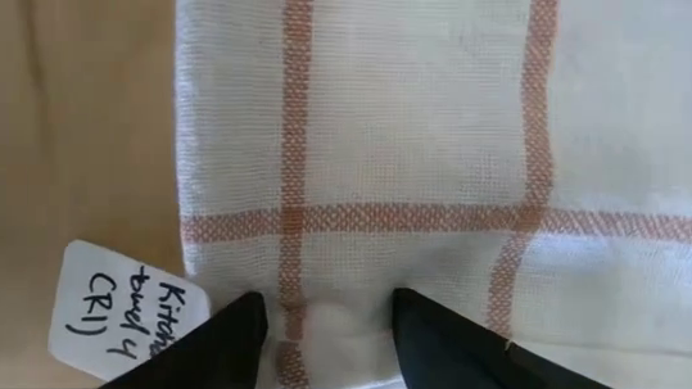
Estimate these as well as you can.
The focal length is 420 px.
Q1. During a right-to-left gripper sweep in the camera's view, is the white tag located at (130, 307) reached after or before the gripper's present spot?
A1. After.

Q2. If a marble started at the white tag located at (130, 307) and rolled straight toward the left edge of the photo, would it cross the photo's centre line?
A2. No.

